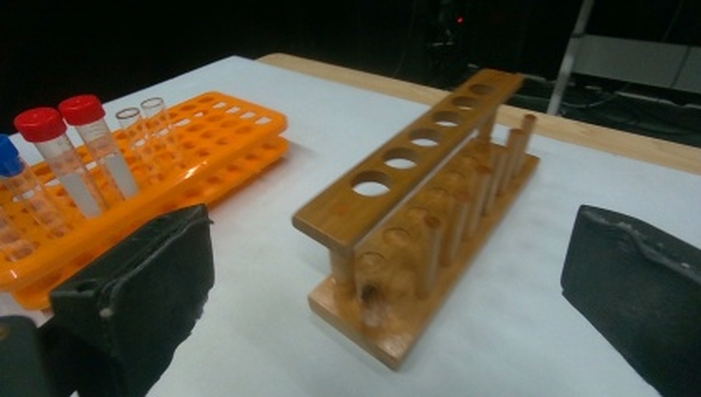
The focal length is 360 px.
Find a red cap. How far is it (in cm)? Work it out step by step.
Pixel: (40, 124)
Edge pixels: (32, 109), (47, 139)
Span in pixels = √((47 - 32)² + (139 - 109)²) = 34 px
Actual span ≈ 1.9 cm
Depth = focal length × actual span / span in pixels = 360 × 1.9 / 34 = 20.1 cm
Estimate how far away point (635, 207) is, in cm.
29.4
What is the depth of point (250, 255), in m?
0.28
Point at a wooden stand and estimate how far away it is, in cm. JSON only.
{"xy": [402, 232], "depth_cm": 26.5}
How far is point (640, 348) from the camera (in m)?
0.07
